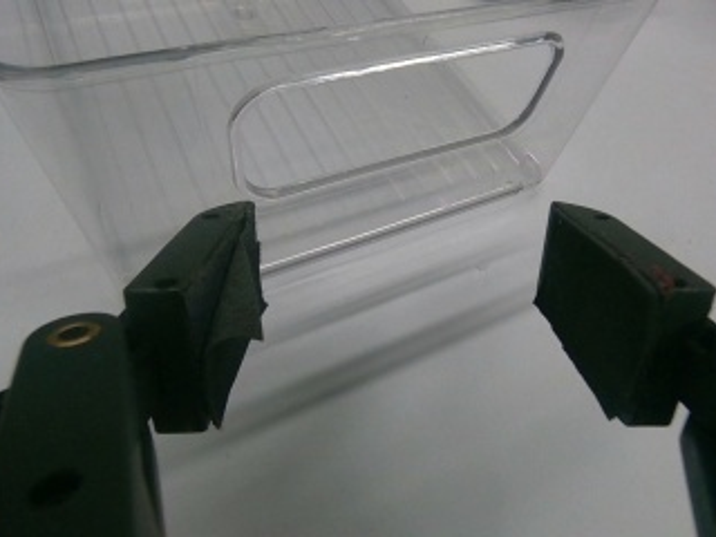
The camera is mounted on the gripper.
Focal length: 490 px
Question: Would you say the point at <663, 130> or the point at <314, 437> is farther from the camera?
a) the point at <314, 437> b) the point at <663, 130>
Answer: b) the point at <663, 130>

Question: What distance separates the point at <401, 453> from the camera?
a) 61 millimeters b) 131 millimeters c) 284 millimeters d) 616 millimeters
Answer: b) 131 millimeters

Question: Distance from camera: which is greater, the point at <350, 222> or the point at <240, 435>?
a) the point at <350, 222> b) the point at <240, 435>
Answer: a) the point at <350, 222>

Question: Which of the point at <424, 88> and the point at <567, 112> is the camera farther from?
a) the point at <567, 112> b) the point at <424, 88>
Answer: b) the point at <424, 88>

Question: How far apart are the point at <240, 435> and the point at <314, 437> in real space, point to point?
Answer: 19 millimeters

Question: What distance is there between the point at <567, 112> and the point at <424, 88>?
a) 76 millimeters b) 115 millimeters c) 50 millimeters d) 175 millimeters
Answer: a) 76 millimeters

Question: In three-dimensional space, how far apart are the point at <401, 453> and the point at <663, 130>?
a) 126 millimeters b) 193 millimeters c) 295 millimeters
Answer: b) 193 millimeters

